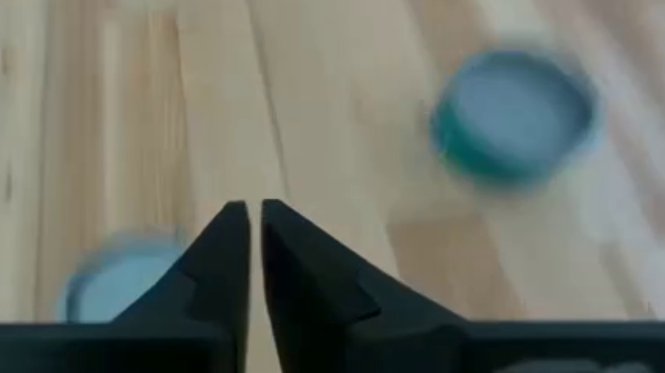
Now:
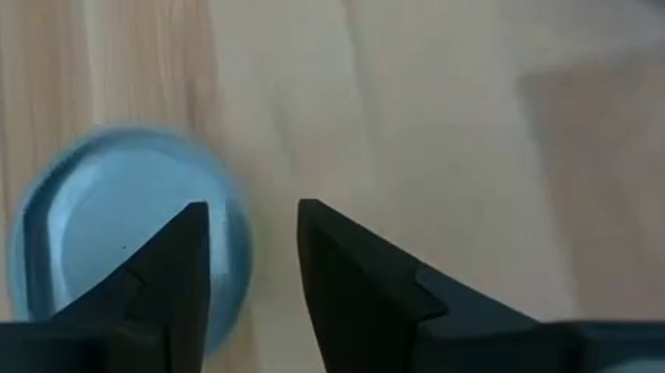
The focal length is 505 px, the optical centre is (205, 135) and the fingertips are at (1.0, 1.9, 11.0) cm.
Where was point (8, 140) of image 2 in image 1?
[43, 244]
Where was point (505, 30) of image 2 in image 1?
[375, 191]
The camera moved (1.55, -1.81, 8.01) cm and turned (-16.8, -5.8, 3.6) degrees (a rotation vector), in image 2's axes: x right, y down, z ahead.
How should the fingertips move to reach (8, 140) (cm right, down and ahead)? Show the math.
Same point in image 1: (43, 244)
Lens distortion: small
Corrected for the turn = (43, 244) rotated by (16.8, 5.8, -3.6) degrees = (103, 101)
Shift in x = 103 - 8 = 95 px
Pixels from centre = 103 - 205 = -102 px
Depth = (focal length · move right - pixels from centre · move ahead) / shift = (505 · 1.55 - (-102) · 8.01) / 95 = (782.75 - (-817.02)) / 95 = 1599.77 / 95 = 16.8 cm
Right of the camera = (x - centre x) · depth / focal length = (8 - 205) · 16.8 / 505 = -6.6 cm
Down from the camera = (y - centre y) · depth / focal length = (140 - 135) · 16.8 / 505 = 0.2 cm
From the fingertips = (right, down, depth) - fingertips = (-6.6, 0.2, 16.8) - (1.0, 1.9, 11.0) = (-7.6, -1.7, 5.8) cm
Would the fingertips close on that exact spot? no
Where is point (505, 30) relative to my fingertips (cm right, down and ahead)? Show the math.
Same point in image 1: (375, 191)
Lens distortion: small
Corrected for the turn = (375, 191) rotated by (16.8, 5.8, -3.6) degrees = (436, 28)
Shift in x = 436 - 505 = -69 px
Pixels from centre = 436 - 205 = 231 px
Depth = (focal length · move right - pixels from centre · move ahead) / shift = (505 · 1.55 - 231 · 8.01) / (-69) = (782.75 - 1850.31) / (-69) = -1067.56 / (-69) = 15.5 cm
Right of the camera = (x - centre x) · depth / focal length = (505 - 205) · 15.5 / 505 = 9.2 cm
Down from the camera = (y - centre y) · depth / focal length = (30 - 135) · 15.5 / 505 = -3.2 cm
From the fingertips = (right, down, depth) - fingertips = (9.2, -3.2, 15.5) - (1.0, 1.9, 11.0) = (8.2, -5.1, 4.5) cm
Would the fingertips close on that exact spot? no
